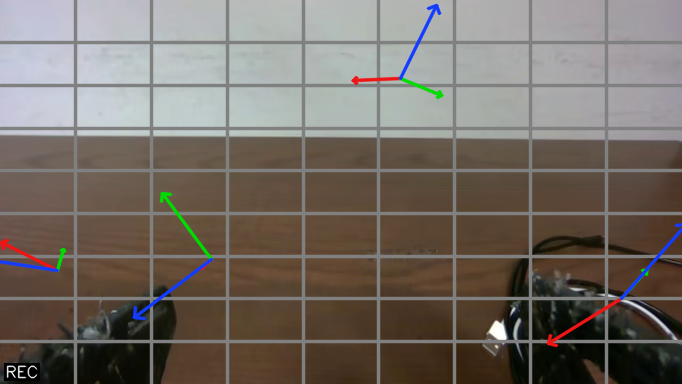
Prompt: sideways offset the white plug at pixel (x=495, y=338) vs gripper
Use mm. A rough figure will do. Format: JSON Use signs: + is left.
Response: {"left_mm": -124}

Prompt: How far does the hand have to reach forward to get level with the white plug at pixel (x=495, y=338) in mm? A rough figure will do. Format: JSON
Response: {"estimate_mm": 127}

